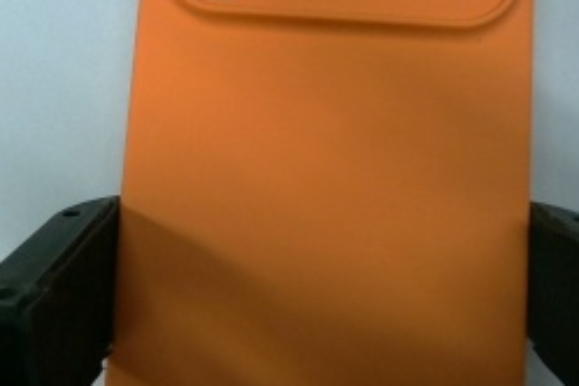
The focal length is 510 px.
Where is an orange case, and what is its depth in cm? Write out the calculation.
Pixel: (324, 275)
Opposite edges: (124, 184), (526, 191)
Apparent span = sqrt((526 - 124)^2 + (191 - 184)^2) = 402 px
True span: about 6.5 cm
Distance from the camera = focal length * true span / apparent span = 510 * 6.5 / 402 = 8.2 cm
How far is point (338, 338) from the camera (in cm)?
8.0
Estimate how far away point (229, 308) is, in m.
0.08
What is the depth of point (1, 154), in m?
0.10
